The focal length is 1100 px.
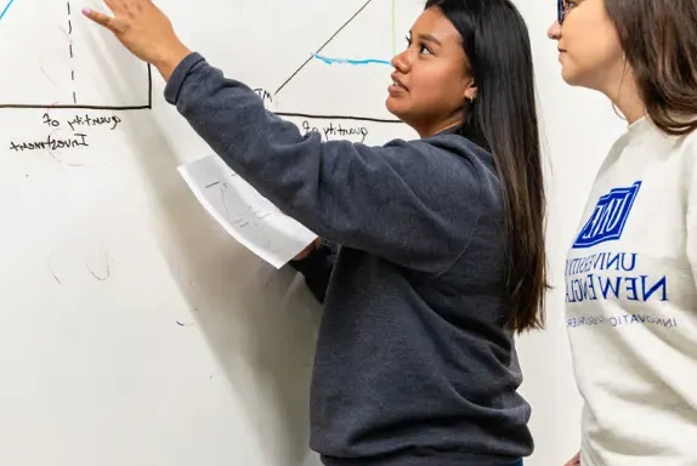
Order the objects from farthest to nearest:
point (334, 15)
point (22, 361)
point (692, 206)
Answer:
point (334, 15) > point (22, 361) > point (692, 206)

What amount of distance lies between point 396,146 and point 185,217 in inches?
13.5

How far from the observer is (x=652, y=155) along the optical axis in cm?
123

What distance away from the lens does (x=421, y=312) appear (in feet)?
4.82

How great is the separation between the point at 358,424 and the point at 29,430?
42 cm

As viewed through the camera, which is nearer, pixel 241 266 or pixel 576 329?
pixel 576 329

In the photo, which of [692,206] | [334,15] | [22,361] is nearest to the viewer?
[692,206]

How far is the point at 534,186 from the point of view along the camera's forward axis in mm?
1545

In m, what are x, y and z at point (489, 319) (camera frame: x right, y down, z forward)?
(0.20, 0.12, 1.52)

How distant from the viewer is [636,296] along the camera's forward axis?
46.9 inches

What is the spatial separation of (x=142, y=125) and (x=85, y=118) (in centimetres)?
9

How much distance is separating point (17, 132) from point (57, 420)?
38cm

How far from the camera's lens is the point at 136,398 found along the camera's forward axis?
154cm

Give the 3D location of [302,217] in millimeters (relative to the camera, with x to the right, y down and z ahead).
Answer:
(-55, -19, 1355)

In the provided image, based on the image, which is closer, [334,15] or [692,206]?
[692,206]

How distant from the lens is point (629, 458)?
3.97 ft

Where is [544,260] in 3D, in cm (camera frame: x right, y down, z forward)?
(28, 4, 154)

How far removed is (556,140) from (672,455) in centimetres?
114

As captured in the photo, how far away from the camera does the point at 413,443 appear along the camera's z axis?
1459mm

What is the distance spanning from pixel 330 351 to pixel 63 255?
0.38m

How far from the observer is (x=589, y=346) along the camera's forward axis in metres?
1.27

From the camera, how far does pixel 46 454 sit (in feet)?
4.74
